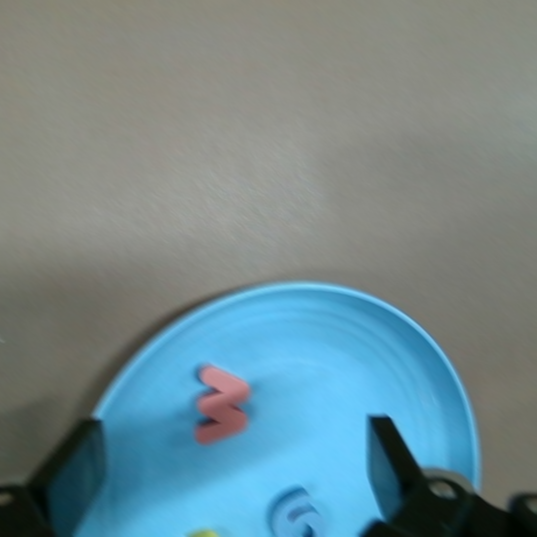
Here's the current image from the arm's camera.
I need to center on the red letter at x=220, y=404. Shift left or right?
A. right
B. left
B
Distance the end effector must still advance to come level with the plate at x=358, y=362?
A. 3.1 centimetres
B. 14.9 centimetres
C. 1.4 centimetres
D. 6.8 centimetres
D
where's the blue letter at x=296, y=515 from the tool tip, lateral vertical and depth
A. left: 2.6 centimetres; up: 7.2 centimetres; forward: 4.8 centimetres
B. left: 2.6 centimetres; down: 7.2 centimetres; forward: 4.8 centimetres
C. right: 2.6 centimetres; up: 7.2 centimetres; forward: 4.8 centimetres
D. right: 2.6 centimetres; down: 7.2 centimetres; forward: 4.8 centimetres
D
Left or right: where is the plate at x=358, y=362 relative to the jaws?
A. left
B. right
B
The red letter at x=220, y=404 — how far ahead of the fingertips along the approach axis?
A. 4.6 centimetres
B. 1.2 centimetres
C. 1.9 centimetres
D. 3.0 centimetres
A
